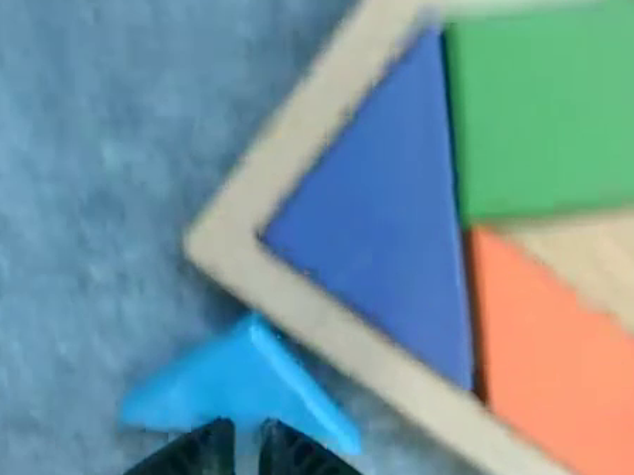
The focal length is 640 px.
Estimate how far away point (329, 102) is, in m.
0.10
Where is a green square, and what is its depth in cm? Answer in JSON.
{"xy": [556, 101], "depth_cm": 10.3}
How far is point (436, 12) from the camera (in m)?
0.10
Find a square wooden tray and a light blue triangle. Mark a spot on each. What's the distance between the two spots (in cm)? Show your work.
Square wooden tray: at (313, 123), depth ≈ 10.5 cm
Light blue triangle: at (238, 390), depth ≈ 11.6 cm
Difference in the image plane ≈ 4.7 cm
Depth difference = 11.6 - 10.5 = 1.1 cm
Total distance = √(difference in the image plane² + depth difference²) = √(4.7² + 1.1²) = 4.8 cm
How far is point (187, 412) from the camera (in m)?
0.12
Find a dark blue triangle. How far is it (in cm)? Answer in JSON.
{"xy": [387, 219], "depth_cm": 10.7}
